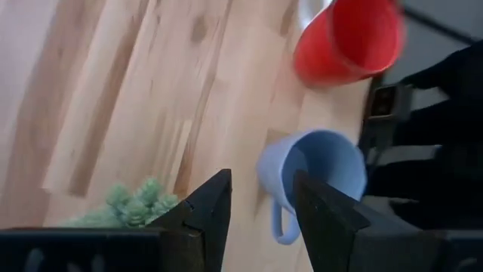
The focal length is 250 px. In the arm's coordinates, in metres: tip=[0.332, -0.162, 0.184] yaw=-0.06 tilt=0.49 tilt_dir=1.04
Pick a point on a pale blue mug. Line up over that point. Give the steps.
Pale blue mug: at (315, 151)
Where the gripper would land: (214, 167)
Gap right in the picture ≈ 0.106 m
Gap up in the picture ≈ 0.018 m
Picture right, in the arm's axes = (cos(yaw), sin(yaw)) = (cos(-0.06), sin(-0.06)) = (0.998, -0.060)
Picture up, in the arm's axes = (-sin(yaw), cos(yaw)) = (0.060, 0.998)
Move = gap right × picture right + gap up × picture up = 0.106 × (0.998, -0.060) + 0.018 × (0.060, 0.998) = (0.107, 0.012) m
Target = tip + move = (0.332, -0.162) + (0.107, 0.012) = (0.439, -0.150) m
Distance to move = √(0.107² + 0.012²) = 0.108 m
Lined up before the move (within 0.02 m)? 0.108 ≥ 0.02, so no
